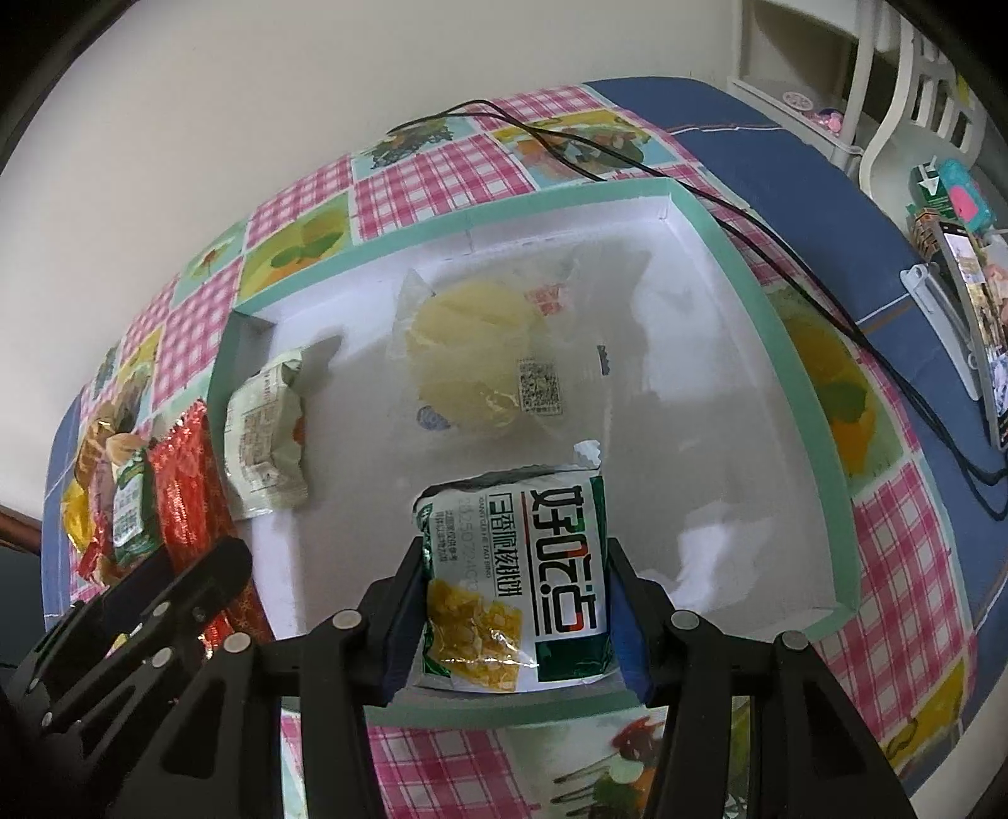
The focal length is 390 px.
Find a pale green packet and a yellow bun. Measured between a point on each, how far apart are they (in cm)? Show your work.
Pale green packet: pixel (264, 428), depth ≈ 16.9 cm
Yellow bun: pixel (470, 334), depth ≈ 12.6 cm
Gap across the image ≈ 11.6 cm
Depth gap = 16.9 − 12.6 = 4.3 cm
Total distance = √(gap across the image² + depth gap²) = √(11.6² + 4.3²) = 12.4 cm
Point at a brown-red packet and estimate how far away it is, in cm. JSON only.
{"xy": [194, 513], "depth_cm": 10.9}
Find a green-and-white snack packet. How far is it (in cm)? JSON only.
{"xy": [512, 544], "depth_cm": 10.0}
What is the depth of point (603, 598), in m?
0.095
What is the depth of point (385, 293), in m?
0.204
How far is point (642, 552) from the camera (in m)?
0.138
